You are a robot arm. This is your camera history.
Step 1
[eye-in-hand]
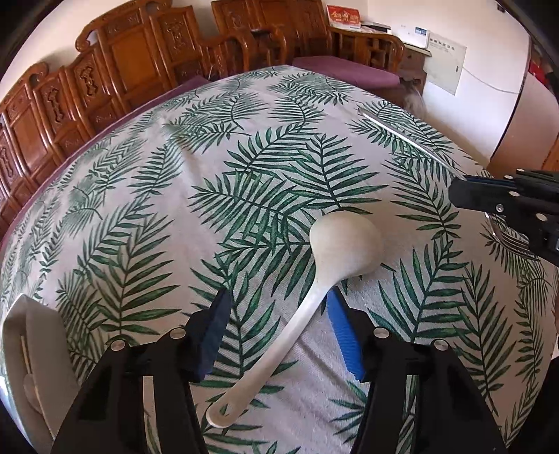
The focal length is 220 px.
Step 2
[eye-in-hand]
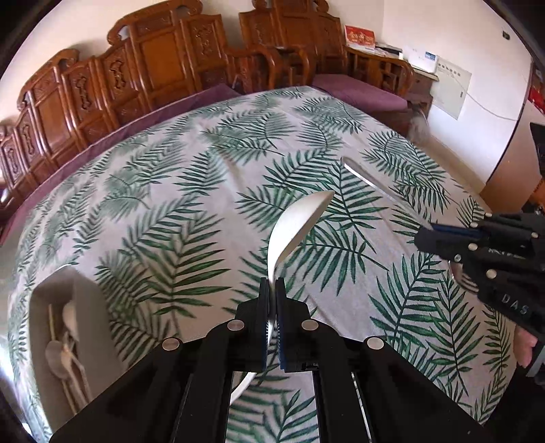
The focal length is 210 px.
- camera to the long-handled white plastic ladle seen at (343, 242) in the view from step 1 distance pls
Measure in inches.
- 5.0 inches
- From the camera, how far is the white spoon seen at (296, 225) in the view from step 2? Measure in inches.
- 4.7 inches
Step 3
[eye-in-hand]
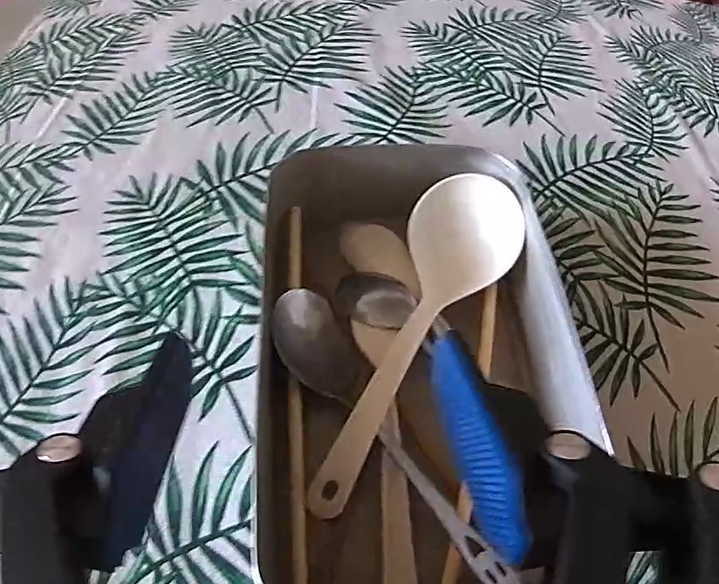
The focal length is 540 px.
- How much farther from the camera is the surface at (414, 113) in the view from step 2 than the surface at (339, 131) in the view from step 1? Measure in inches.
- 33.3 inches
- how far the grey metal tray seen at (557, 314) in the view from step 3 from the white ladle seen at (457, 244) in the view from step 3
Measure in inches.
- 2.6 inches
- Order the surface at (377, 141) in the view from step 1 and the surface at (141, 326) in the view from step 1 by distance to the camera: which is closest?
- the surface at (141, 326) in the view from step 1
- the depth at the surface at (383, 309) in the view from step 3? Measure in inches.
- 9.5 inches
